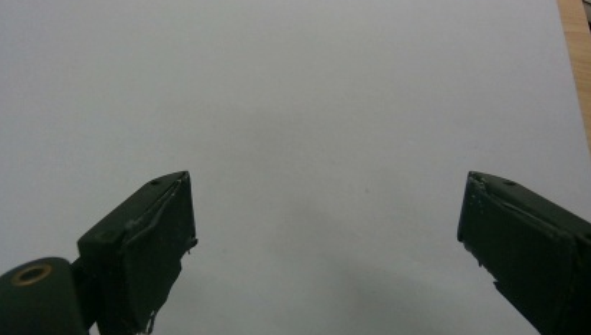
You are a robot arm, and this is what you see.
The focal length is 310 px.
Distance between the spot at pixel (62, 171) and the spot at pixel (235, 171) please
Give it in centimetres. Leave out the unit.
8.8
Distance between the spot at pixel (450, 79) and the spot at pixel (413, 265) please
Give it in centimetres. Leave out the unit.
13.3
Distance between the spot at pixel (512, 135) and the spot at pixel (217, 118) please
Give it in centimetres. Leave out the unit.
17.6
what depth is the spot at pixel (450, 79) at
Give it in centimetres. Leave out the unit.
20.8
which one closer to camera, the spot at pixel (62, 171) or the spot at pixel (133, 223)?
spot at pixel (133, 223)
